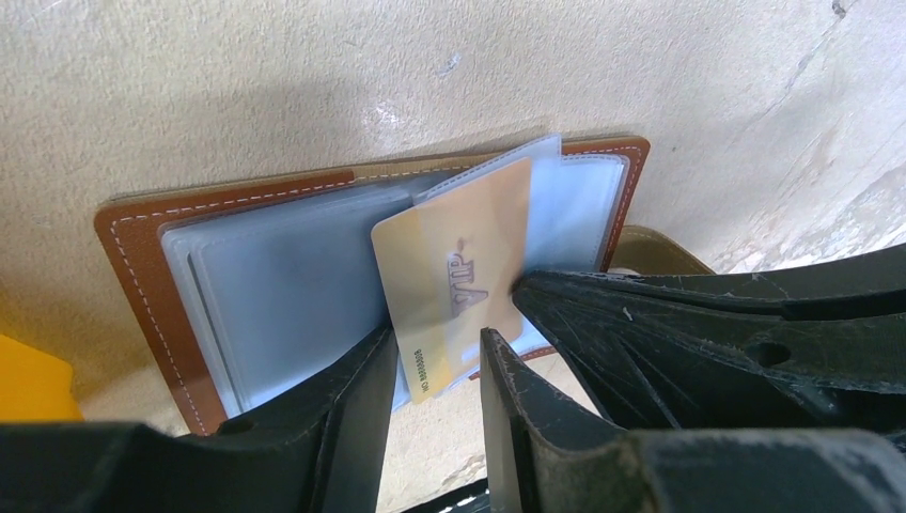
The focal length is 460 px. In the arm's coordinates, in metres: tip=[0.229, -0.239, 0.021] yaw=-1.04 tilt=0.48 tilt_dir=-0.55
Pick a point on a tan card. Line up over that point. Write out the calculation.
Tan card: at (448, 245)
Going straight down, the gripper lands at: (428, 323)
Offset right in the picture ≈ 0.008 m
Offset up in the picture ≈ 0.029 m
Picture right, in the arm's axes = (cos(yaw), sin(yaw)) = (cos(-1.04), sin(-1.04)) = (0.506, -0.862)
Picture up, in the arm's axes = (-sin(yaw), cos(yaw)) = (0.862, 0.506)
Move = offset right × picture right + offset up × picture up = 0.008 × (0.506, -0.862) + 0.029 × (0.862, 0.506) = (0.029, 0.008) m
Target = tip + move = (0.229, -0.239) + (0.029, 0.008) = (0.258, -0.231) m
Length of the move = √(0.029² + 0.008²) = 0.030 m
Already lined up (within 0.02 m)? 0.030 ≥ 0.02, so no
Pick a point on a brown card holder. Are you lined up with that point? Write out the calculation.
Brown card holder: at (130, 219)
Going straight down, the gripper lands at: (428, 323)
Offset right in the picture ≈ -0.069 m
Offset up in the picture ≈ 0.053 m
Picture right, in the arm's axes = (cos(yaw), sin(yaw)) = (cos(-1.04), sin(-1.04)) = (0.506, -0.862)
Picture up, in the arm's axes = (-sin(yaw), cos(yaw)) = (0.862, 0.506)
Move = offset right × picture right + offset up × picture up = -0.069 × (0.506, -0.862) + 0.053 × (0.862, 0.506) = (0.011, 0.086) m
Target = tip + move = (0.229, -0.239) + (0.011, 0.086) = (0.240, -0.153) m
Length of the move = √(0.011² + 0.086²) = 0.087 m
Lined up (within 0.02 m)? 0.087 ≥ 0.02, so no
